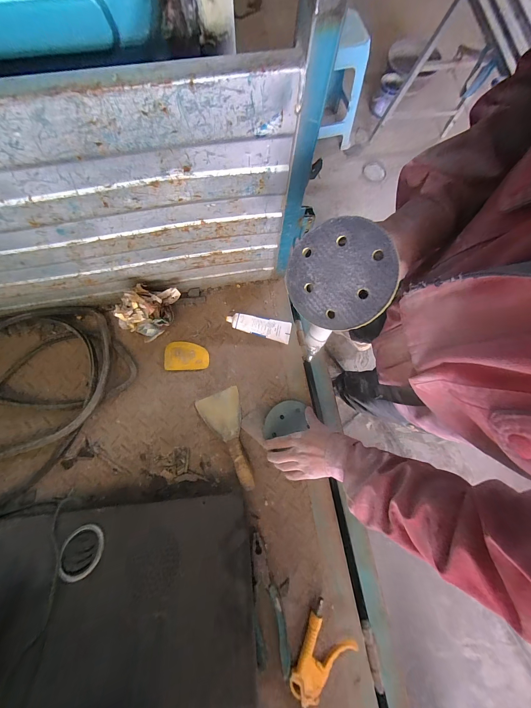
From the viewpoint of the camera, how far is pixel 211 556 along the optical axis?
0.452 meters

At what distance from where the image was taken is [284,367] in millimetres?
601

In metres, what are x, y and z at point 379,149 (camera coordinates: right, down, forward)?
(0.714, -1.306, 1.551)

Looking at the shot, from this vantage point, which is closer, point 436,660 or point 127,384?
point 127,384

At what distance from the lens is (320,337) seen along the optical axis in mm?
338

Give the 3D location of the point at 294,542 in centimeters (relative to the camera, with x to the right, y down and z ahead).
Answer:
(5.3, 36.5, 53.5)

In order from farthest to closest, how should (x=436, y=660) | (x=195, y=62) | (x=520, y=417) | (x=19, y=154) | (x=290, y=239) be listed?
1. (x=436, y=660)
2. (x=290, y=239)
3. (x=19, y=154)
4. (x=195, y=62)
5. (x=520, y=417)

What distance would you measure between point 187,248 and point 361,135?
1827 mm

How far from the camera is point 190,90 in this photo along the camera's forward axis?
22.4cm

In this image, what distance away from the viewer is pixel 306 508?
0.548 metres

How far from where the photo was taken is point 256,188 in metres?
0.354

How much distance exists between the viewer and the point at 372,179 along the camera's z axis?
1508 millimetres

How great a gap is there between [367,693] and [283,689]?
0.154 metres

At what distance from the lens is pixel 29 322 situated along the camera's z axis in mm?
585

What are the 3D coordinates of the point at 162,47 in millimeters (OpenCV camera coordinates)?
(-113, -338, 251)

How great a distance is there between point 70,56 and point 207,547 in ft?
2.246

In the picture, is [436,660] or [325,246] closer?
[325,246]

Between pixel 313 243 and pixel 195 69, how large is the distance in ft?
0.640

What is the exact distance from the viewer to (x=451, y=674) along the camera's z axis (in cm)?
121.6

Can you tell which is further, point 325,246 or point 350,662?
point 350,662

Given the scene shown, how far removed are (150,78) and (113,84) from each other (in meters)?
0.034

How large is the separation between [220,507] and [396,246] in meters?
0.513

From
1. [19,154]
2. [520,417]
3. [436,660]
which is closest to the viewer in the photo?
[520,417]
